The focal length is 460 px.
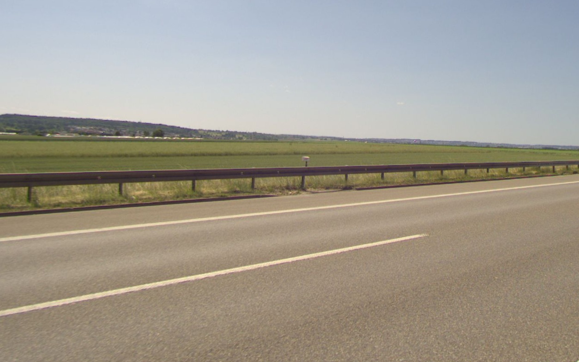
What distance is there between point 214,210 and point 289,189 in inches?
194

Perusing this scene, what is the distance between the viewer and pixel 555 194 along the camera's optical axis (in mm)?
14851

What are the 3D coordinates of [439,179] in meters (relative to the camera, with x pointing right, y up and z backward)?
(6.43, 0.04, -19.12)

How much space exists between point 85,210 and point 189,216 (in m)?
2.69

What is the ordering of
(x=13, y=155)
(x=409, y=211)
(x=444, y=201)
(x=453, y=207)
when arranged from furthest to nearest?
1. (x=13, y=155)
2. (x=444, y=201)
3. (x=453, y=207)
4. (x=409, y=211)

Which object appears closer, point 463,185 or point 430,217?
point 430,217

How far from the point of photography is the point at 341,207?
1152 cm

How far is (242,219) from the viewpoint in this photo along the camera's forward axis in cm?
990

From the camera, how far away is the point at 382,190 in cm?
1605

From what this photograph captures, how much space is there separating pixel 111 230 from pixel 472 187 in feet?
44.5

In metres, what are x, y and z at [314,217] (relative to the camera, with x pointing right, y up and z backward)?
(0.55, -0.75, -9.99)

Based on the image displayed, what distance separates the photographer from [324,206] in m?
11.8

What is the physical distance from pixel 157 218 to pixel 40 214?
8.65 feet

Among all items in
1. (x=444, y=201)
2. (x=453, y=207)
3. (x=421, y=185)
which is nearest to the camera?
(x=453, y=207)

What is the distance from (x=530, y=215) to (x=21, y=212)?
11.1 meters

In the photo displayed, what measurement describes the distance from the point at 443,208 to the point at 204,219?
580 cm

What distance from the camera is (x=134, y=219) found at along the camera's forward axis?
9.82 metres

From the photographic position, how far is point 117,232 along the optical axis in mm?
8417

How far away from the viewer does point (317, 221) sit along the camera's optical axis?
944 cm

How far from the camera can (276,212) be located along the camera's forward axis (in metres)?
10.8

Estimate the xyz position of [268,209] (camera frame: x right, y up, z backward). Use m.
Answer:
(-0.50, -0.65, -11.36)

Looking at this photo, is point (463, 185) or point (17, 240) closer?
point (17, 240)

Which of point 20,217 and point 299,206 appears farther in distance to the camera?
point 299,206
